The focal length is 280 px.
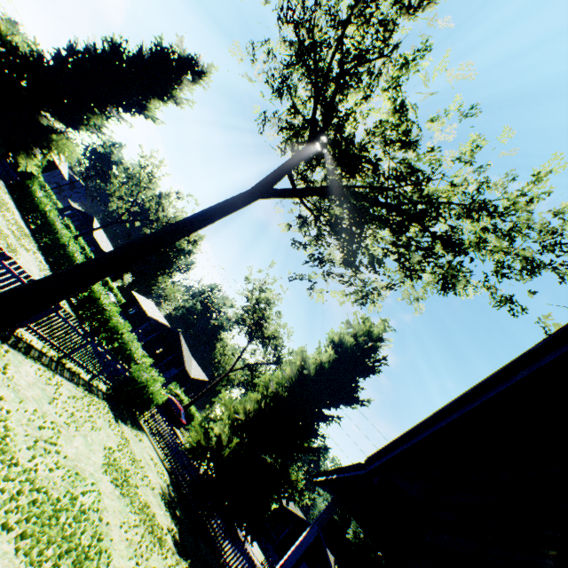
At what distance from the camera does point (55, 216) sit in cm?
2491

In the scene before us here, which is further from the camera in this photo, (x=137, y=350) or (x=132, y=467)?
(x=137, y=350)

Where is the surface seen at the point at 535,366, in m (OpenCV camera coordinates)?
(2.02, 0.67, 2.28)

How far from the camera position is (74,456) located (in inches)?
291

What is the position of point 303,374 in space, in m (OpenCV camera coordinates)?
(1.17, 5.52, 17.41)

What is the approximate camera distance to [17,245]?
15.8 meters

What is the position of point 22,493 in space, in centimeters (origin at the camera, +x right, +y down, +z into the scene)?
(-460, 369, 500)

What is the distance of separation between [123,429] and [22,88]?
26656 mm

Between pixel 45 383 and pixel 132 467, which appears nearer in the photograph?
pixel 45 383

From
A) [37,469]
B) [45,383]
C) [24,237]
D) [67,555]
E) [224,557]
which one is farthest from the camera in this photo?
[24,237]

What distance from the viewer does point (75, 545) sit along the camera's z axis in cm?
536

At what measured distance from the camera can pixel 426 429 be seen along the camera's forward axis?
10.5 feet

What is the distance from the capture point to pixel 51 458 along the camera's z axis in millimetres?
6406

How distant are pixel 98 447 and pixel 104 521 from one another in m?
2.84

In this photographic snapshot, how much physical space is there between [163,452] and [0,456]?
44.2 ft

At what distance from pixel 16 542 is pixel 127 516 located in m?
4.71

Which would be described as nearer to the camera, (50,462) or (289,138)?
(50,462)

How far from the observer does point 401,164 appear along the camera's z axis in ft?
39.1

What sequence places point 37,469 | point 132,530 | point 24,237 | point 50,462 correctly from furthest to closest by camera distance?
point 24,237, point 132,530, point 50,462, point 37,469

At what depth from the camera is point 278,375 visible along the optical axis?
17.5 m

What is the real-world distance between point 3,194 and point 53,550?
26365mm

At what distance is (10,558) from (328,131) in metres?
18.0

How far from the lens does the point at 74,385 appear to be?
418 inches
